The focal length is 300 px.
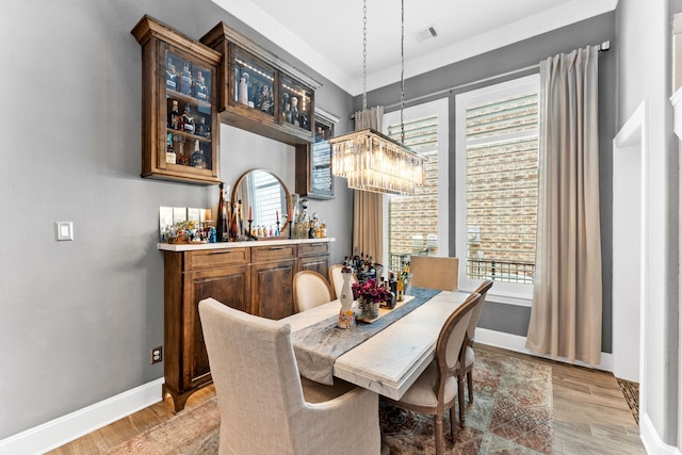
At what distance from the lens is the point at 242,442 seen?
1.16m

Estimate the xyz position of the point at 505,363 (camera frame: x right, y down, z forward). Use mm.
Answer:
(1580, 1309, 2850)

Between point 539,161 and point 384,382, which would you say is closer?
point 384,382

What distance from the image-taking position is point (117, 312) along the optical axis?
2.07 meters

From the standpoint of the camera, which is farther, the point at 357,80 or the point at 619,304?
the point at 357,80

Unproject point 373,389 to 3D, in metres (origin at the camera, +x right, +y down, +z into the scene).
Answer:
(0.13, 0.65, 1.20)

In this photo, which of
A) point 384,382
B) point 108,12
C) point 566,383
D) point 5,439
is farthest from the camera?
point 566,383

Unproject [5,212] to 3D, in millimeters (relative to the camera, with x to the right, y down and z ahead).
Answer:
(-1866, -83, 1653)

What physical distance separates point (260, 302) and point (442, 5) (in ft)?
10.8

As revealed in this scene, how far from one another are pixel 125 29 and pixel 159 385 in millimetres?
2616

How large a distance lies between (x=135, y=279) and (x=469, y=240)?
10.7 feet

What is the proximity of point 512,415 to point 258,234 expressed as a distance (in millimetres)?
2506

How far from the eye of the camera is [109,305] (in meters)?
2.03

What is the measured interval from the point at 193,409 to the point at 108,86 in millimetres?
2344

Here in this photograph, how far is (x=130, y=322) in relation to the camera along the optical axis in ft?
7.00

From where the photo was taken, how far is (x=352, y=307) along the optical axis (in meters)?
1.94

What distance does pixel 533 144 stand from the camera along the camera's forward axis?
3113mm

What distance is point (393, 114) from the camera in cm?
402

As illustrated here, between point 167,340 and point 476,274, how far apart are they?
10.3 feet

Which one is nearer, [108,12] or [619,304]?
[108,12]

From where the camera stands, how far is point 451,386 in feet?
5.22

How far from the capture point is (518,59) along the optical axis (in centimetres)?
318

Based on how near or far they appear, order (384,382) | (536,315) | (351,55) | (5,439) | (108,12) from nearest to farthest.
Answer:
(384,382)
(5,439)
(108,12)
(536,315)
(351,55)
